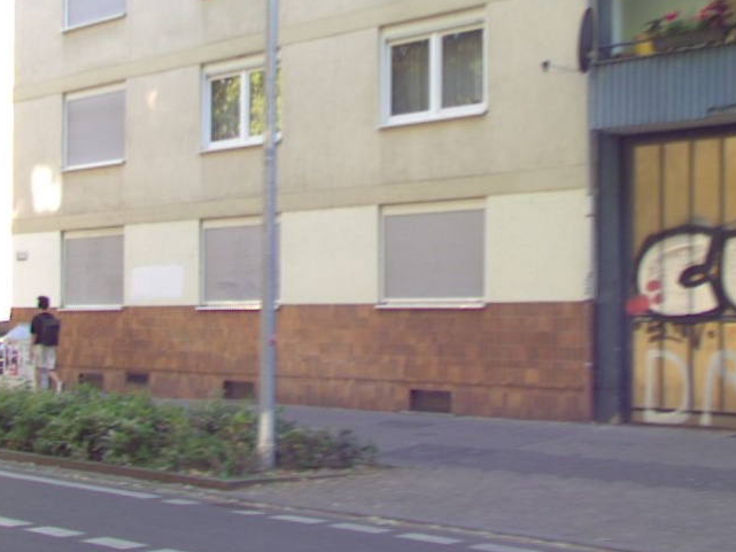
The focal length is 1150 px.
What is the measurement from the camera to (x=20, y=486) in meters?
11.4

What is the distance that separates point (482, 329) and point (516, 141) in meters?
2.66

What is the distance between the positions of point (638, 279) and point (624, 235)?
611 mm

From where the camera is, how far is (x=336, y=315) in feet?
60.2

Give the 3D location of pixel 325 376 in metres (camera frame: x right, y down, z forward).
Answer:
(-0.71, 1.59, 18.46)

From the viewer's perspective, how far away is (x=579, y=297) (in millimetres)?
15878

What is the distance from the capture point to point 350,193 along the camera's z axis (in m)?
18.3

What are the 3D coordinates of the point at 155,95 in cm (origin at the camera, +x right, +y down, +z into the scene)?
(-397, -325, 2118)

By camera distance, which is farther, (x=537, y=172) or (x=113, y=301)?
(x=113, y=301)

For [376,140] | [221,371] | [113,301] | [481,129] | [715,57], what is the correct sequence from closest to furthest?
[715,57] < [481,129] < [376,140] < [221,371] < [113,301]

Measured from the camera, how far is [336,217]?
18463 mm

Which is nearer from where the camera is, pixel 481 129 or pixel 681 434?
pixel 681 434

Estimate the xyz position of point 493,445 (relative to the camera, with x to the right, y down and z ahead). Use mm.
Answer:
(1487, 1991, 13862)

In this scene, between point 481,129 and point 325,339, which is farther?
point 325,339

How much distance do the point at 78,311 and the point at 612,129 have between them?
38.2ft

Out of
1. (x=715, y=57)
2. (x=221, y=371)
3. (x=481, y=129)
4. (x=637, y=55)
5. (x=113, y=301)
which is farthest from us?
(x=113, y=301)

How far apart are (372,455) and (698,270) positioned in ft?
17.8

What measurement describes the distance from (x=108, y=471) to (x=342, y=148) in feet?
25.1

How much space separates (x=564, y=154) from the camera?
16085 mm

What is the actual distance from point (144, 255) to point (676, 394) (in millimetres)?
10335

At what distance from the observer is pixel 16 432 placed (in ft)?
47.7

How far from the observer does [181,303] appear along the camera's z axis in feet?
67.5

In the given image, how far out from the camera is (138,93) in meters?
21.5
